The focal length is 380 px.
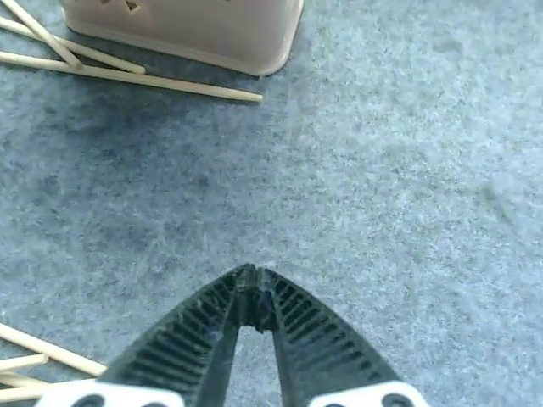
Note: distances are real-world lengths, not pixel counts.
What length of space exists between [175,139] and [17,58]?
0.349 ft

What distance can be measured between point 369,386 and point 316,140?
0.165 m

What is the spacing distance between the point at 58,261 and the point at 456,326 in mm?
212

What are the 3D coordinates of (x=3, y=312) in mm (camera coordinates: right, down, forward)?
(-142, 55, 195)

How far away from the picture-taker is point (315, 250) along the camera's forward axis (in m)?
0.209

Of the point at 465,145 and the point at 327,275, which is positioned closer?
the point at 327,275

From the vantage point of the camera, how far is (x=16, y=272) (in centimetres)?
20.0

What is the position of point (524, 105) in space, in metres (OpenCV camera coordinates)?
(0.150, -0.061, 0.237)

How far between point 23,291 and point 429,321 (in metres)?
0.213

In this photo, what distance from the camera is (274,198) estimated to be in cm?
21.4

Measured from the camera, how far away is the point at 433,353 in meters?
0.199

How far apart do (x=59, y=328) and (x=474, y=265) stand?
22.1 cm

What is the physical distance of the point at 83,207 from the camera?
208mm

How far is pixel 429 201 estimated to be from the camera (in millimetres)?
219

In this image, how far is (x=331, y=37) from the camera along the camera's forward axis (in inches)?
9.57

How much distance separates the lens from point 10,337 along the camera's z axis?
19.0 centimetres

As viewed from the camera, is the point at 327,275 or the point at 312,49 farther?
the point at 312,49

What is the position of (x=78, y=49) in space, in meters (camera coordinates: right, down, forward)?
(-0.120, -0.092, 0.227)

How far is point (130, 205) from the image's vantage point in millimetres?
209

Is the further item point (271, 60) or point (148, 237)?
point (271, 60)

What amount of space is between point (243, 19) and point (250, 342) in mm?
163
